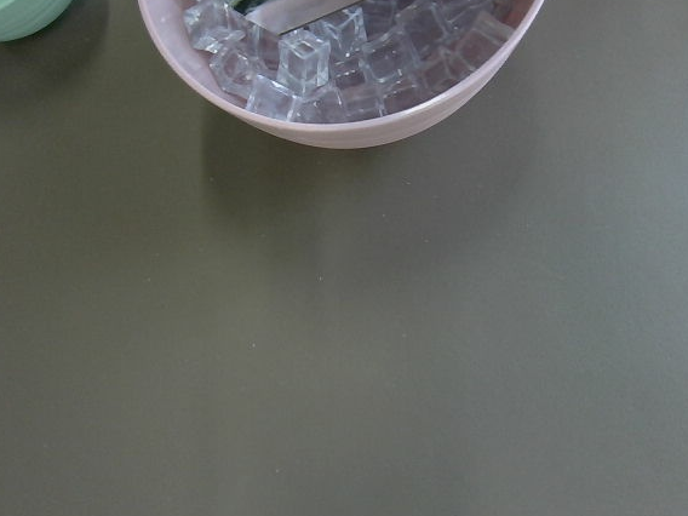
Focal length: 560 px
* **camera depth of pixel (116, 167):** 35.6 cm
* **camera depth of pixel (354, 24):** 28.6 cm
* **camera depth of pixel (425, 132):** 32.8 cm
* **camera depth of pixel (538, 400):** 29.3 cm
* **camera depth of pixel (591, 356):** 29.3 cm
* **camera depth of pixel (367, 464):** 30.1 cm
